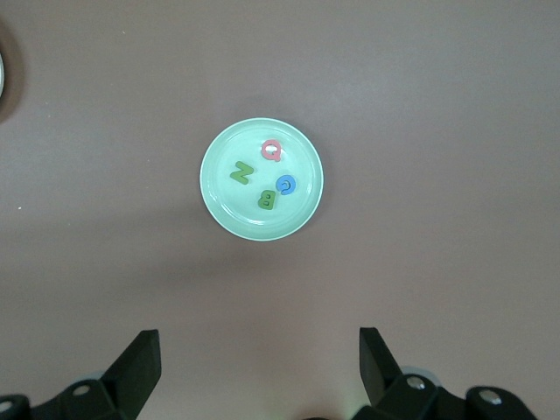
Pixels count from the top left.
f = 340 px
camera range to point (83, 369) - 25.3 inches
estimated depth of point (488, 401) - 3.6 inches
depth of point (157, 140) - 21.9 inches
